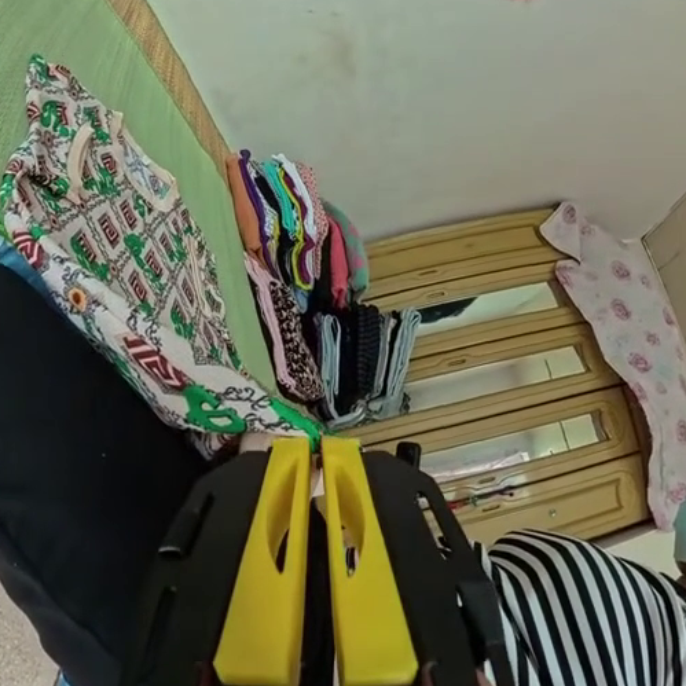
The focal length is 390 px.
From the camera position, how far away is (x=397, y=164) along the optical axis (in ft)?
7.25

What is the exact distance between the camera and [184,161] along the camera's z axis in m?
1.19

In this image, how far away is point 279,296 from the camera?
5.366ft

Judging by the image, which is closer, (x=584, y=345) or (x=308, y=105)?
(x=308, y=105)

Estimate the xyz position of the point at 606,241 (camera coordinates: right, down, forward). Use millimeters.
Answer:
(1928, -862, 2536)

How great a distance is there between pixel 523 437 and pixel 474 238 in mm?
1410

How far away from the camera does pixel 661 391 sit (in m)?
2.02

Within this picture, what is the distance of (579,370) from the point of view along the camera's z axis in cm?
238.5

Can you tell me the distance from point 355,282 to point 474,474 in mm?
1385

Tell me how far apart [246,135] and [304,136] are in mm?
286

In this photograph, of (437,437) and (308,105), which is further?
(437,437)

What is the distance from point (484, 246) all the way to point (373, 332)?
3.834ft

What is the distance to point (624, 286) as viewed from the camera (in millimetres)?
2383

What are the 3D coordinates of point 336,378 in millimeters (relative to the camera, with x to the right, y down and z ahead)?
(-35, 186, 2063)

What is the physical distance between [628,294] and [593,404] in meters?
0.84

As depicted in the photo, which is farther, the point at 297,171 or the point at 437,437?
the point at 437,437

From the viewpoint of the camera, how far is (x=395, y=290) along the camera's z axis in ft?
8.84

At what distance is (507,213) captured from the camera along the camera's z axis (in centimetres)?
278.8

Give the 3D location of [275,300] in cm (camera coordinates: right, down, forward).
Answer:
(-27.7, -18.3, 162.9)

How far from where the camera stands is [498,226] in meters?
2.71

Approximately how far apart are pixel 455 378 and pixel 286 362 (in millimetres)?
1379
